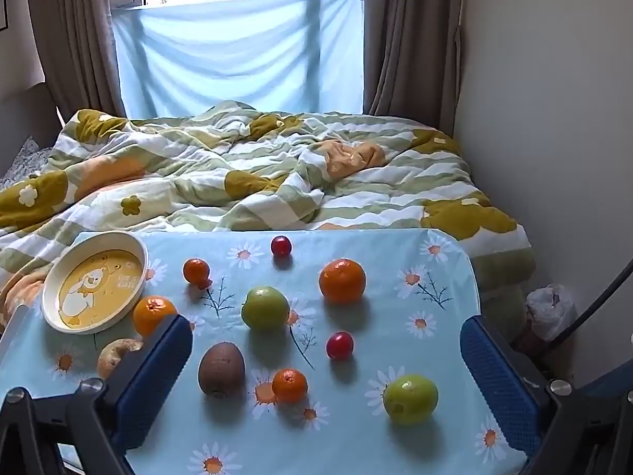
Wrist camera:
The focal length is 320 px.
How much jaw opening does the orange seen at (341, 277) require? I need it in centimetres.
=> 5.7 centimetres.
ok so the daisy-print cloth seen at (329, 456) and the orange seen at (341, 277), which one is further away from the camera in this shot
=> The orange.
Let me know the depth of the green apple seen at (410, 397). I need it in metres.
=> 0.259 metres.
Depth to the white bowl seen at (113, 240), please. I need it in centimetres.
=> 45.1 centimetres.
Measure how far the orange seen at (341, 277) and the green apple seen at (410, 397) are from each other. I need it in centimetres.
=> 16.7 centimetres.
